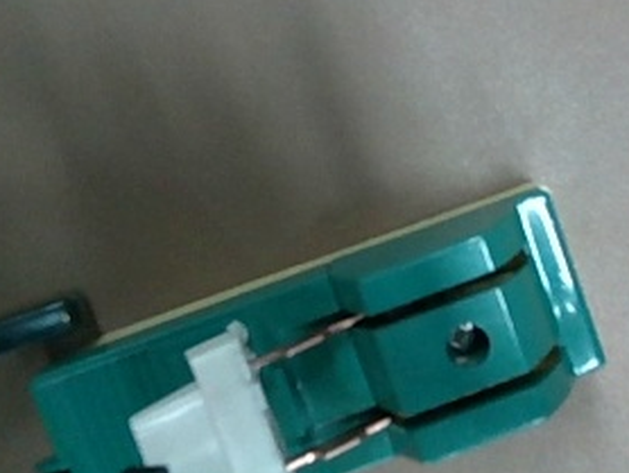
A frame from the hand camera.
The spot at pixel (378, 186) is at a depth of 21.8 cm.
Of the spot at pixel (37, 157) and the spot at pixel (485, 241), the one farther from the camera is the spot at pixel (37, 157).
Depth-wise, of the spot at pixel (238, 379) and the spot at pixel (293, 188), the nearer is the spot at pixel (238, 379).
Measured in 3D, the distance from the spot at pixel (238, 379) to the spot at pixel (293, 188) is 5.9 cm.
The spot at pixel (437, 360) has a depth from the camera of 17.4 cm.
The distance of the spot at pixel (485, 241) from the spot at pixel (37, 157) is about 11.3 cm.
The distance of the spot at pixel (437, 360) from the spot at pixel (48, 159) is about 10.8 cm.
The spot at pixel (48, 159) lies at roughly 22.3 cm from the camera.
